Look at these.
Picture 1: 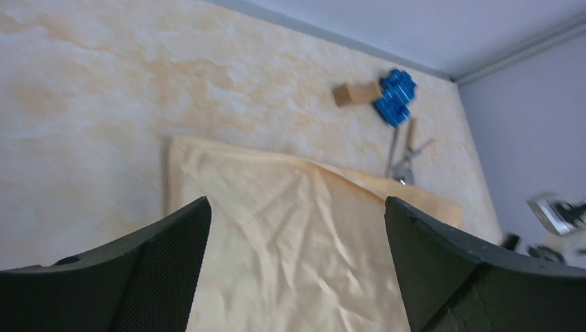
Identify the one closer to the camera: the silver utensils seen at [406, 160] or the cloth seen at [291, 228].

I'd say the cloth.

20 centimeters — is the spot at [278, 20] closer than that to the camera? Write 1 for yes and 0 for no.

0

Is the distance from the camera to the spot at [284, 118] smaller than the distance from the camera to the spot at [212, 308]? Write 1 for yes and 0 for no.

0

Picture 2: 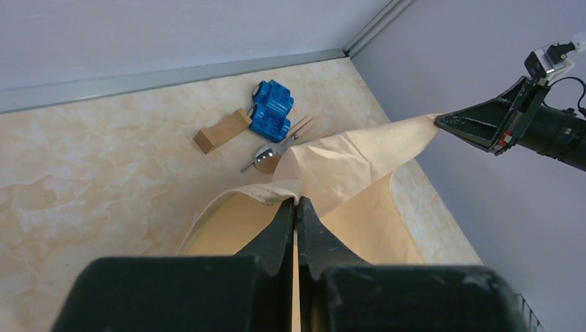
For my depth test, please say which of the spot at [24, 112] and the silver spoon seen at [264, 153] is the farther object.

The more distant is the silver spoon seen at [264, 153].

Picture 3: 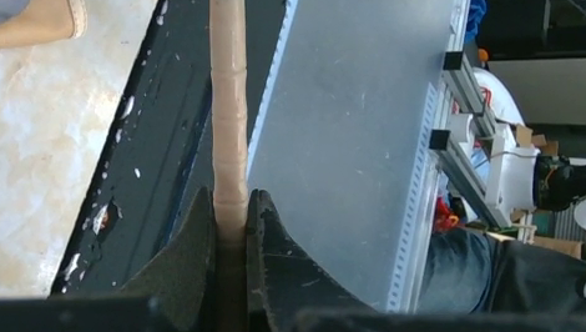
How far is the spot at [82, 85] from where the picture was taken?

It's roughly 27.5 centimeters from the lens.

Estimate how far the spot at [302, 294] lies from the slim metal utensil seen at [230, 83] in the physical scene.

approx 4.4 centimeters

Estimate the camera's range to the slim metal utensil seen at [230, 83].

Around 10.4 centimeters.

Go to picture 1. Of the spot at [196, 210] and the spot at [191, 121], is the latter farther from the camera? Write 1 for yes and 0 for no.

1

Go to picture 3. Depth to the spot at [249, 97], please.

40.6 centimeters or so.

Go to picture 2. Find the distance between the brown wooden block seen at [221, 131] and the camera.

38.4 centimeters.

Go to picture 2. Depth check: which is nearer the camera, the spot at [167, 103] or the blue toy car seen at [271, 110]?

That's the spot at [167, 103].

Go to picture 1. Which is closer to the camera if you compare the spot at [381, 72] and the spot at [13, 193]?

Closer: the spot at [13, 193]

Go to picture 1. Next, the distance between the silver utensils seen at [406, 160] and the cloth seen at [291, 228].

I get 26.2 centimeters.

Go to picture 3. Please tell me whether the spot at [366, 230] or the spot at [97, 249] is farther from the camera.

The spot at [366, 230] is the more distant one.

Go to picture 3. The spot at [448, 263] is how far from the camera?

Maybe 100.7 centimeters.

